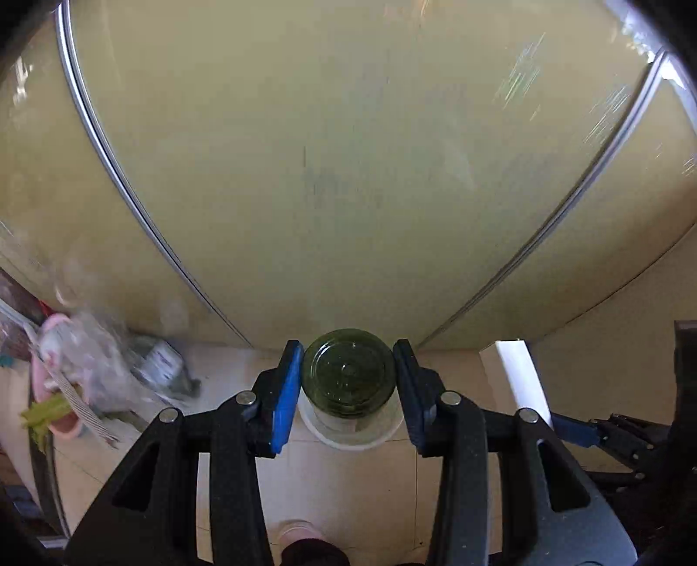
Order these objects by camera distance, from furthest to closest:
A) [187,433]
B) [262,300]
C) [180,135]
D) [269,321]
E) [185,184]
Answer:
[269,321] → [262,300] → [185,184] → [180,135] → [187,433]

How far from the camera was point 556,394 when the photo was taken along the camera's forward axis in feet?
1.454

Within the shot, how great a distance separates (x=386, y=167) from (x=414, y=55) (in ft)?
0.229

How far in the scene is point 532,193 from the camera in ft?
0.500

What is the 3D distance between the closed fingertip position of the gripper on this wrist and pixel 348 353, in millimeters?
21

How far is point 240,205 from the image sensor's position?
0.170 meters

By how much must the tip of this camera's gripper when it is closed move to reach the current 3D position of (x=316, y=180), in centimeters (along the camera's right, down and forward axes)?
(-2.0, -9.6, 2.3)

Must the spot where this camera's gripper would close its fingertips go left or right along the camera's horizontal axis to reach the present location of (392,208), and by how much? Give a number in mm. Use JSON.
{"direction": "right", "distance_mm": 29}

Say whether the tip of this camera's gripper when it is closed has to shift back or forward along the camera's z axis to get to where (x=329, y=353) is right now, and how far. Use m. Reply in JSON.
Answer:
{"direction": "back", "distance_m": 0.021}

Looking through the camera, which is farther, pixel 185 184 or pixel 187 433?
pixel 185 184

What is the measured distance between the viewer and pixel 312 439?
48.1 centimetres

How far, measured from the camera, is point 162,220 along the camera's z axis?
0.573 ft

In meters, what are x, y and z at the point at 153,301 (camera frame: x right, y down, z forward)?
(-0.294, 0.030, 0.324)

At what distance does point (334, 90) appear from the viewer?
10.1cm

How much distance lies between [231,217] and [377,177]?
0.353ft

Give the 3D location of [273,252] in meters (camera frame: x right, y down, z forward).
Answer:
(-0.065, -0.025, 0.223)

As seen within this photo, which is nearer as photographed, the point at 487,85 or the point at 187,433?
the point at 187,433

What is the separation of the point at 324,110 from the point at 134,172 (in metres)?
0.136

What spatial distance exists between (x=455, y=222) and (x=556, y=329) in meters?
0.517

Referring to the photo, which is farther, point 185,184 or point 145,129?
point 185,184

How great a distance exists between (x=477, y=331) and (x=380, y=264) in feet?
1.003

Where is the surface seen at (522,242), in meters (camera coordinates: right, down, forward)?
(0.156, -0.035, 0.204)

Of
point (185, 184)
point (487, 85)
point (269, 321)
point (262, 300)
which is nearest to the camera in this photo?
point (487, 85)

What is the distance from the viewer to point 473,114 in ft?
0.353

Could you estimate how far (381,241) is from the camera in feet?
0.687

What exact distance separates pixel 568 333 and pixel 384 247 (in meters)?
0.522

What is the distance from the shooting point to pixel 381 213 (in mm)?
181
